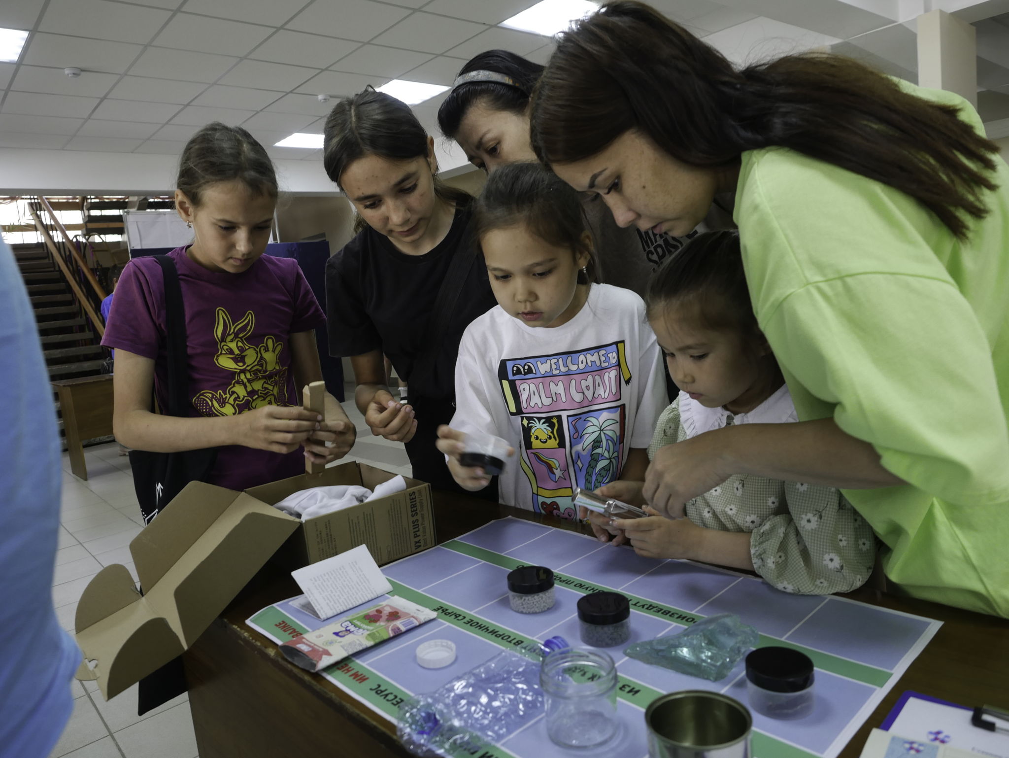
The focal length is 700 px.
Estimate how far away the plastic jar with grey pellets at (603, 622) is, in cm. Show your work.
Opposite edges: (603, 591), (603, 647)
Real size ≈ 7.5 cm
Size in the image = 647 - 591 = 56 px
Depth = focal length × real size / size in the image = 700 × 7.5 / 56 = 93.8 cm
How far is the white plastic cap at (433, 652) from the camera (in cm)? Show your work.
Opposite edges: (415, 654), (457, 654)
Real size ≈ 5.6 cm
Size in the image = 457 - 415 = 42 px
Depth = focal length × real size / size in the image = 700 × 5.6 / 42 = 93.3 cm
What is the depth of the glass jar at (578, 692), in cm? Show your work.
Opposite edges: (578, 647), (578, 748)
Real size ≈ 11.0 cm
Size in the image = 748 - 647 = 101 px
Depth = focal length × real size / size in the image = 700 × 11.0 / 101 = 76.2 cm
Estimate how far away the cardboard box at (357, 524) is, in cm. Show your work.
Opposite edges: (275, 554), (433, 512)
Real size ≈ 31.0 cm
Size in the image = √((433 - 275)² + (554 - 512)²) = 163 px
Depth = focal length × real size / size in the image = 700 × 31.0 / 163 = 133.1 cm
